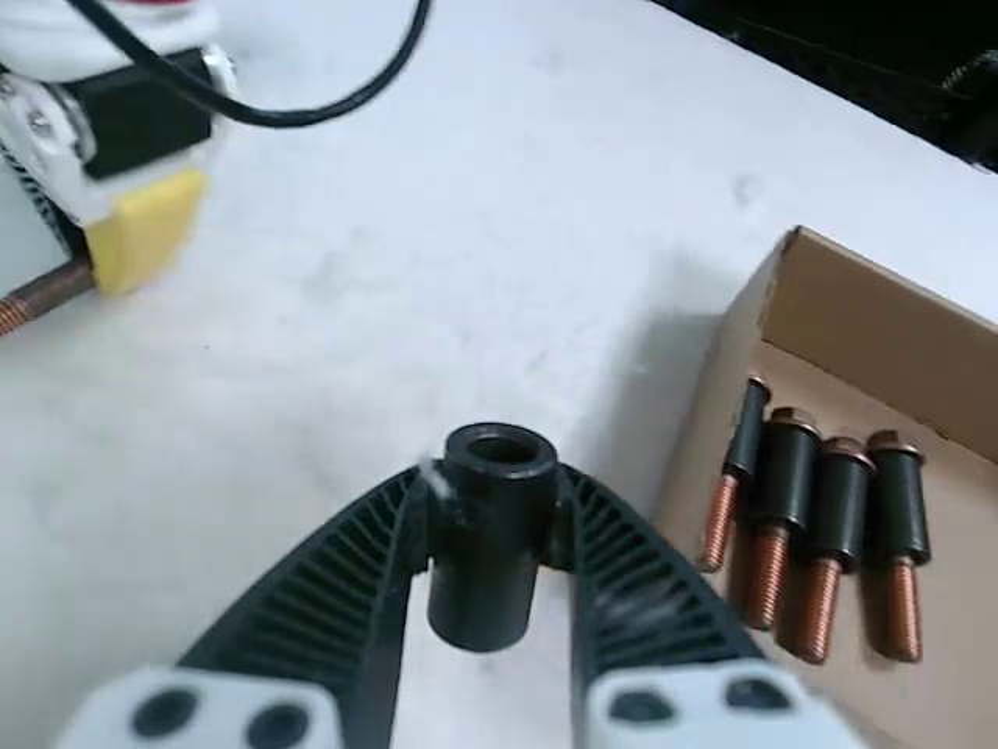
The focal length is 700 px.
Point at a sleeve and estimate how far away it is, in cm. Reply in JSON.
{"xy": [491, 546], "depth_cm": 12.2}
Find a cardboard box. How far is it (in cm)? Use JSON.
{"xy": [874, 320], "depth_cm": 24.6}
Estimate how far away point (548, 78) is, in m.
0.335
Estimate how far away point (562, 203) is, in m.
0.290
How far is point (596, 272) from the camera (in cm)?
27.3
